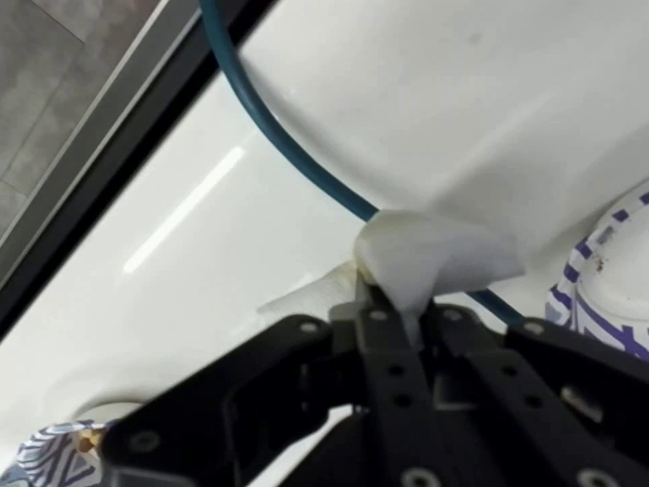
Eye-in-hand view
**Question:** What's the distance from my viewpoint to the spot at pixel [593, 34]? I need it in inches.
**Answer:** Estimated at 8.3 in.

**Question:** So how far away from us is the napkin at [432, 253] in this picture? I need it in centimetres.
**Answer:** Maybe 15.3 cm.

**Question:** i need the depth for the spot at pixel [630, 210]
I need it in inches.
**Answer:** It's roughly 9.6 in from the lens.

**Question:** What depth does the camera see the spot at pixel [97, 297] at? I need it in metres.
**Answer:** I'd estimate 0.301 m.

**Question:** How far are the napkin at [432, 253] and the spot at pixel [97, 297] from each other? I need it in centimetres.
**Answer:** roughly 23.0 cm

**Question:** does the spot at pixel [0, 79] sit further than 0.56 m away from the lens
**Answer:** Yes.

